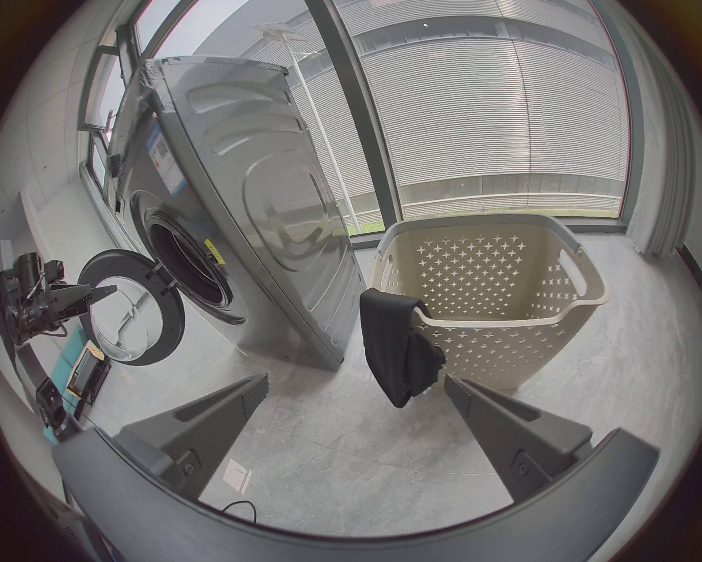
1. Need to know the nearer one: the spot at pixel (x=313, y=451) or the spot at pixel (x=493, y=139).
The spot at pixel (x=313, y=451)
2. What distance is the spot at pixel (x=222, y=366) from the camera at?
723 mm
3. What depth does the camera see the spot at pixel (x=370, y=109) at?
565 mm
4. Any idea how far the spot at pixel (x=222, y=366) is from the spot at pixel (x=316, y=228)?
769 mm
